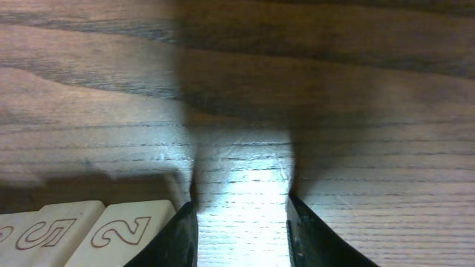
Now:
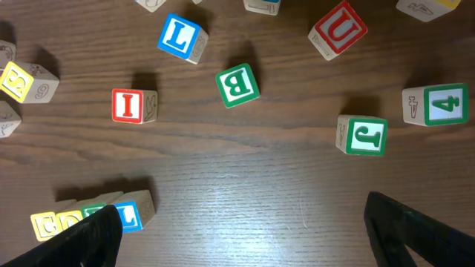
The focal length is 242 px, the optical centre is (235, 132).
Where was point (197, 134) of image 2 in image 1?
[340, 49]
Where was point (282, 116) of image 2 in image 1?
out of view
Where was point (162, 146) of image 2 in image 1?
[206, 87]
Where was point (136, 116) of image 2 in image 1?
out of view
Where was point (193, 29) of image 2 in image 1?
out of view
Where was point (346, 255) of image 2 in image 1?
out of view
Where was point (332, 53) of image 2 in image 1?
out of view
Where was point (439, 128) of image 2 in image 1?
out of view
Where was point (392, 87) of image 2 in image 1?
out of view
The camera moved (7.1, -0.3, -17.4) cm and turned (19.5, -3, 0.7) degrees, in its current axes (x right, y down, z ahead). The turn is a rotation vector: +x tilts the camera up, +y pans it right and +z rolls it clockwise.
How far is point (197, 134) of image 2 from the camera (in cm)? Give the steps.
Match in image 1: (340, 49)
Lens distortion: small
Corrected for the turn = (340, 49) rotated by (-19.5, 3, -0.7) degrees = (349, 132)
Disparity in x = 349 - 197 = 152 px
Pixels from centre = 349 - 235 = 114 px
Depth = (focal length * move right - pixels from centre * move ahead) / disparity = (242 * 7.1 - 114 * (-17.4)) / 152 = (1718.2 - (-1983.6)) / 152 = 3701.8 / 152 = 24.4 cm
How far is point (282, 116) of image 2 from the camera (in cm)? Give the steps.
Match in image 1: out of view, so can't triangulate
Depth ≈ 23.0 cm
